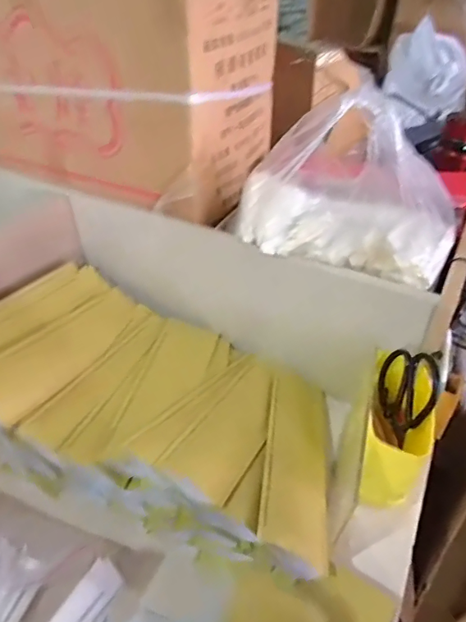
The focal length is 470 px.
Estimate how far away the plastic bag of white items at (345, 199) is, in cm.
52.7
